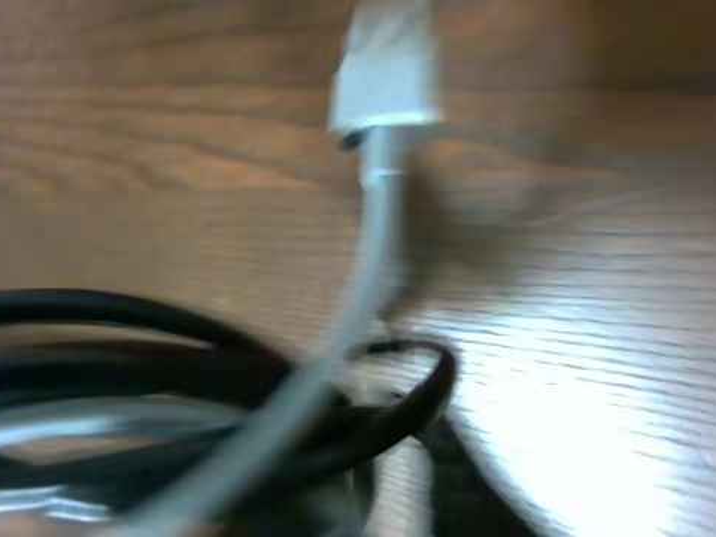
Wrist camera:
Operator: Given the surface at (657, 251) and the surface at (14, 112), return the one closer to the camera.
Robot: The surface at (657, 251)
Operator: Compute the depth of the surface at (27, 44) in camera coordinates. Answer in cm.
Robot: 25.8 centimetres
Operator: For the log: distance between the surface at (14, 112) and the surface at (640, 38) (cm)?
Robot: 31.9 centimetres
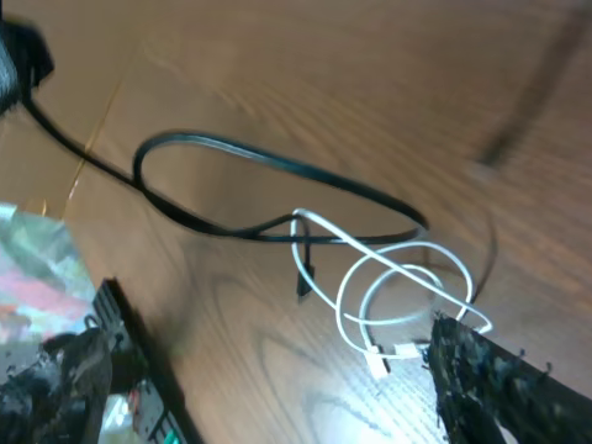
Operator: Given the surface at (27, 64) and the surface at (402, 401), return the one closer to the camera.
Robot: The surface at (27, 64)
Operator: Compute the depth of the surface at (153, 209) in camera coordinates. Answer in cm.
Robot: 68.8 centimetres
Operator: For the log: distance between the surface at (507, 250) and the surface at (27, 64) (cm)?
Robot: 34.3 centimetres
